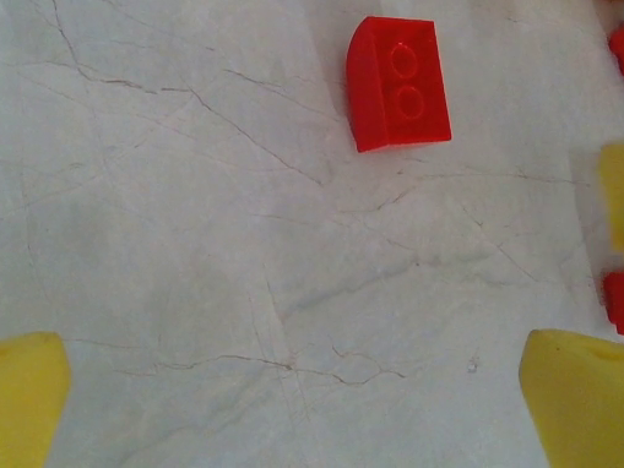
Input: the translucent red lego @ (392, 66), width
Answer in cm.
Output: 3.7 cm
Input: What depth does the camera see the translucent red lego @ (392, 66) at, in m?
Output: 0.178 m
